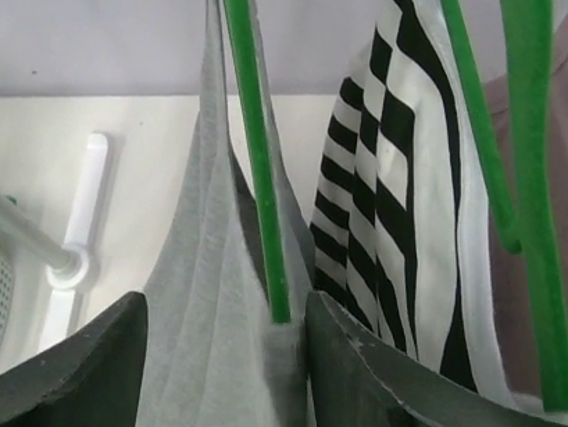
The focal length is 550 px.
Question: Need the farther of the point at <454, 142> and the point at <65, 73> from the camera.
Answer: It would be the point at <65, 73>.

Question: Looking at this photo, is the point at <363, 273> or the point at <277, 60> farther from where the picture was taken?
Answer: The farther one is the point at <277, 60>.

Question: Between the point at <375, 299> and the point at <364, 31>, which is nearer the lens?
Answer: The point at <375, 299> is closer.

